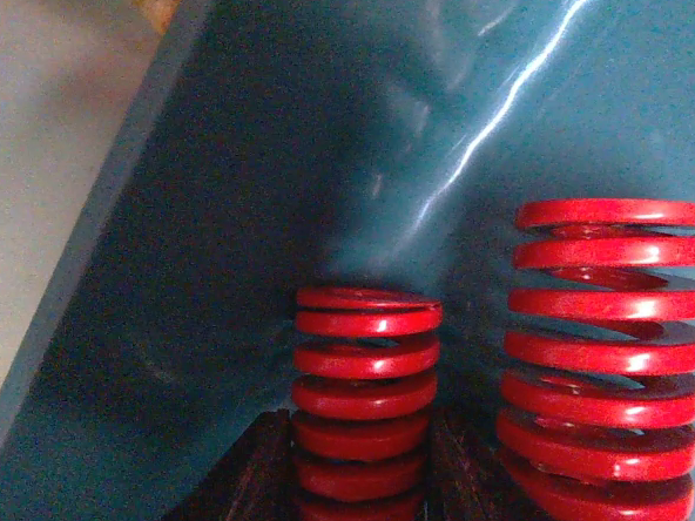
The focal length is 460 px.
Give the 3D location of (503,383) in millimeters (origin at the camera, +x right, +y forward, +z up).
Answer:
(27, 77, -21)

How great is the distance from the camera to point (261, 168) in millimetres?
69

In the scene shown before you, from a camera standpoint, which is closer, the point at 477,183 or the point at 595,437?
the point at 595,437

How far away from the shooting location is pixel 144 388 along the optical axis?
0.262 feet

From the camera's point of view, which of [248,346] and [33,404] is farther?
[248,346]

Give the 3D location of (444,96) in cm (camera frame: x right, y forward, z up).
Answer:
(1.8, 8.6, 3.1)

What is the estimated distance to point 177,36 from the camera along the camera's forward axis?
5.1 centimetres

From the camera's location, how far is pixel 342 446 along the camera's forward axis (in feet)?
0.254

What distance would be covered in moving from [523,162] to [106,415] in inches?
3.57

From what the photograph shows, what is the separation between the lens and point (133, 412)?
81 millimetres

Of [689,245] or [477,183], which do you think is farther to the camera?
[477,183]

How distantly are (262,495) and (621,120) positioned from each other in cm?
9.0

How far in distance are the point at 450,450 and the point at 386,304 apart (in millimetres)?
26

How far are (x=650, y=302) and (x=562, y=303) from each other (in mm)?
11

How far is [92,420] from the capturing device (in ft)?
0.249

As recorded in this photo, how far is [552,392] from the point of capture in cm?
6.9

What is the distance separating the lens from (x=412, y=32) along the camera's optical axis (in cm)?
7.2

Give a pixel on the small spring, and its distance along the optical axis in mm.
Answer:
[366, 393], 79 mm
